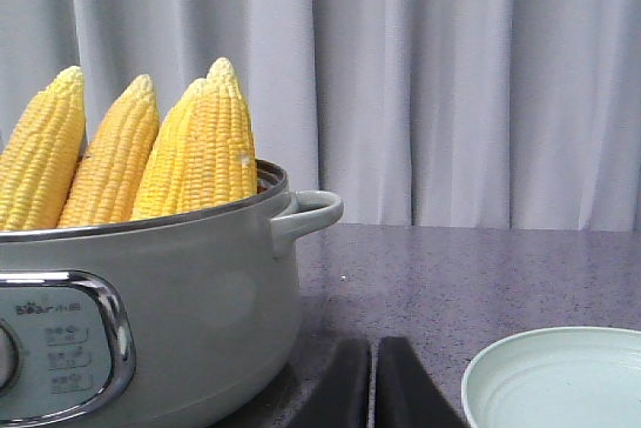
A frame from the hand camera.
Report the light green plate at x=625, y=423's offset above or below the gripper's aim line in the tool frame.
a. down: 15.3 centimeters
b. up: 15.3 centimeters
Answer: a
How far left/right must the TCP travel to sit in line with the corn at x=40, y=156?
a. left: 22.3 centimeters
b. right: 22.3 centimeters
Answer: a
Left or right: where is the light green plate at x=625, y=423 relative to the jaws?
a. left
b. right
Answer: b
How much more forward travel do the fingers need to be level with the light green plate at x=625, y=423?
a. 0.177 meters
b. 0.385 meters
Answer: a
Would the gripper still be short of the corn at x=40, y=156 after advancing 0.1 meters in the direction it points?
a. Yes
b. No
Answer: a
